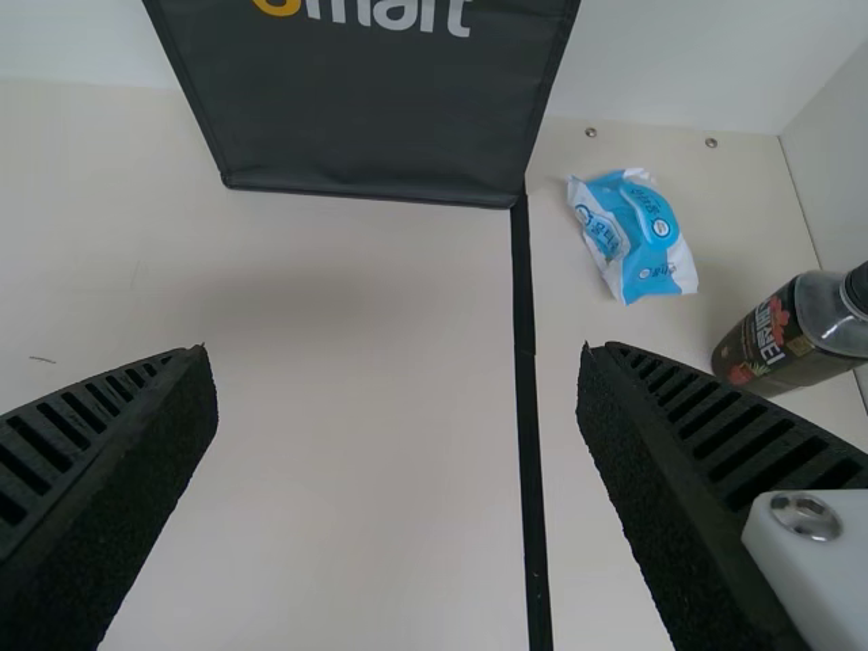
Which way, leftward or rightward in the camera's view, must the dark bottle at column 803, row 335 be slid to knock into the blue-and-white packet at column 634, row 238?
Leftward.
Would a hand coming straight in from the right edge of the frame pass the blue-and-white packet at column 634, row 238's horizontal position before reaching the dark bottle at column 803, row 335's?
No.
